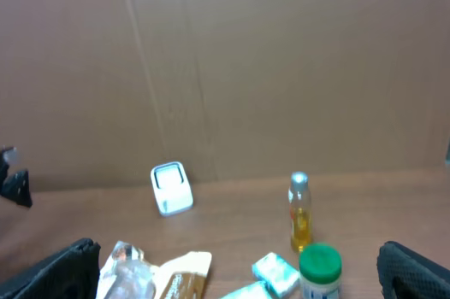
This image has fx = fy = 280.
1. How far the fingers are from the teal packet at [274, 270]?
It's 43.5 centimetres.
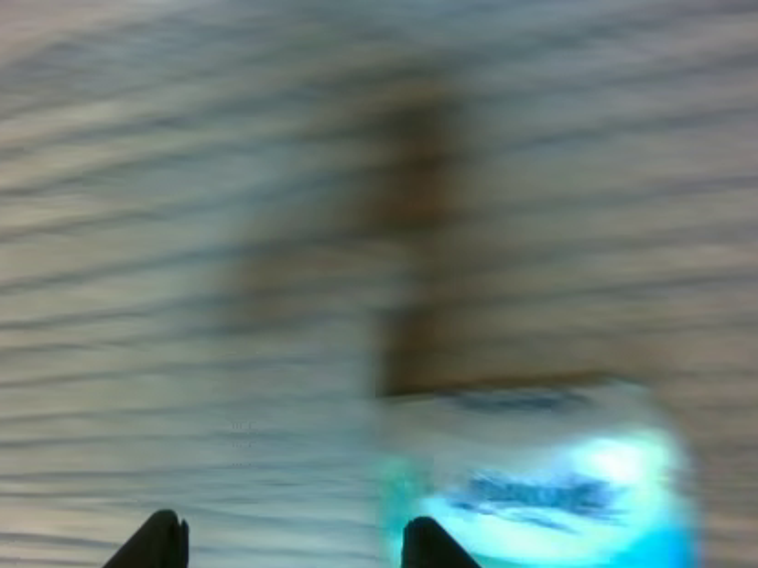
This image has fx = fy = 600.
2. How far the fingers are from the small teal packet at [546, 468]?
It's 6.1 centimetres.
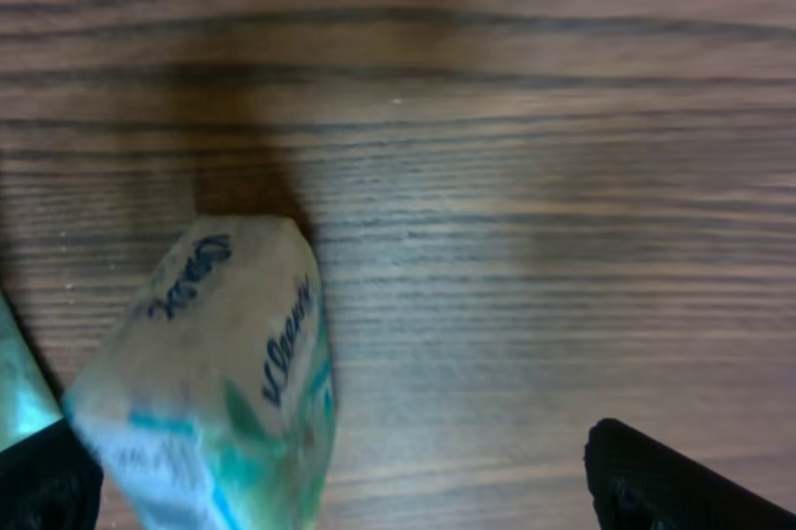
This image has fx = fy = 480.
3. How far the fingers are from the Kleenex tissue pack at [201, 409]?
It's 4.2 centimetres.
